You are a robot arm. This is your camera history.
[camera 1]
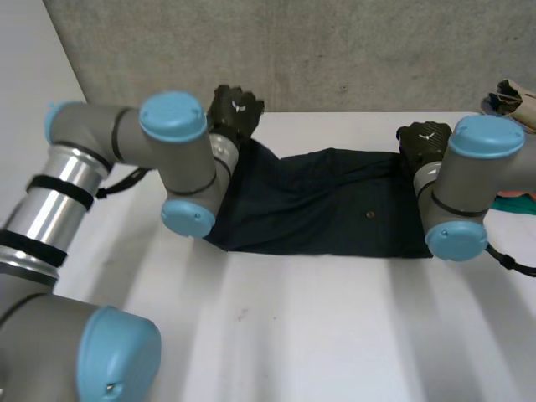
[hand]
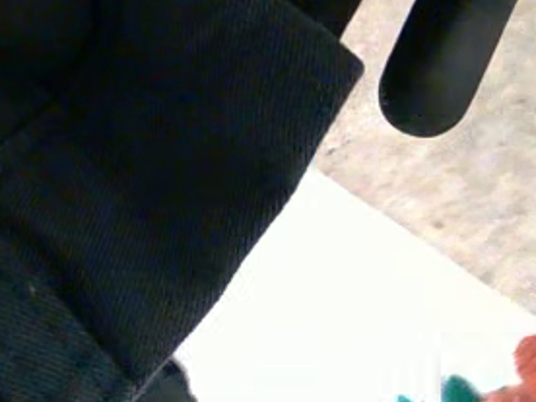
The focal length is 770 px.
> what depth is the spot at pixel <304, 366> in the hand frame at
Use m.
0.316
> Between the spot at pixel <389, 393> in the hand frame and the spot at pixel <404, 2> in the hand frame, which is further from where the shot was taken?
spot at pixel <404, 2> in the hand frame
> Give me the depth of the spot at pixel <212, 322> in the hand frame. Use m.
0.299
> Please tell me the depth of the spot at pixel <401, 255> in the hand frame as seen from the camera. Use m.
0.529
